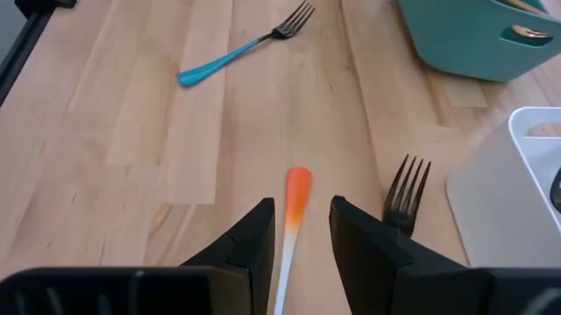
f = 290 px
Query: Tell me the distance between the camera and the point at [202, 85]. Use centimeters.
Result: 28.0 centimeters.
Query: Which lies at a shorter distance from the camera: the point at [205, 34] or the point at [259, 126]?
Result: The point at [259, 126].
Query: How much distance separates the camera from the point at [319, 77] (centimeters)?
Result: 29.6 centimeters.
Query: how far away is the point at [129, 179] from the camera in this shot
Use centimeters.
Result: 22.7 centimeters.
